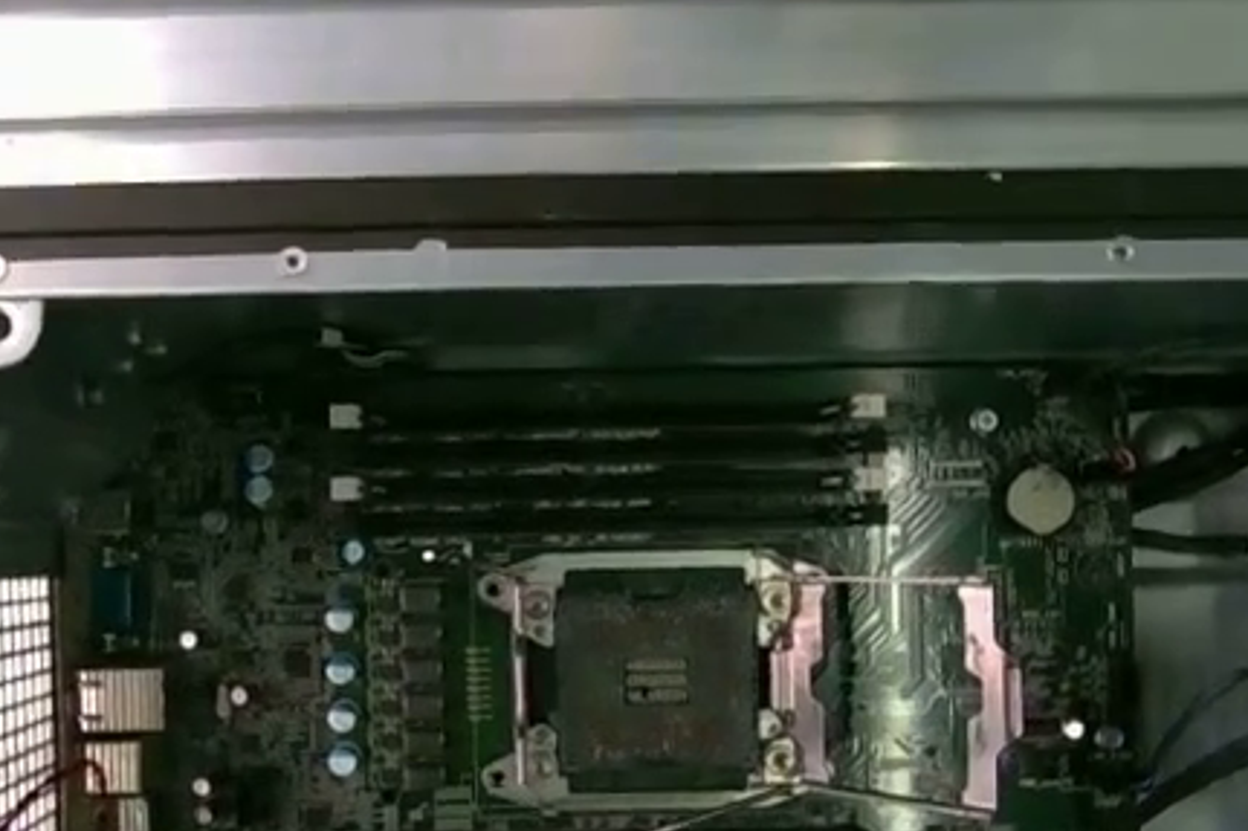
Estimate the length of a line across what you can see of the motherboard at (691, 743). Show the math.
Physical size ≈ 29.9 cm
Endpoints: (92, 739), (1131, 747)
Size in pixels = √((1131 - 92)² + (747 - 739)²) = 1039 px
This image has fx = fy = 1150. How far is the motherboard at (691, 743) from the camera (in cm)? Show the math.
Depth = focal length · physical size / size in pixels = 1150 · 29.9 / 1039 = 33.1 cm
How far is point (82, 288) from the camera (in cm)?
18.9
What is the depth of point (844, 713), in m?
0.34
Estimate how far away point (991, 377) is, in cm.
33.9
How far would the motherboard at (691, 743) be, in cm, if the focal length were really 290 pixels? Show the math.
Depth = focal length · physical size / size in pixels = 290 · 29.9 / 1039 = 8.3 cm
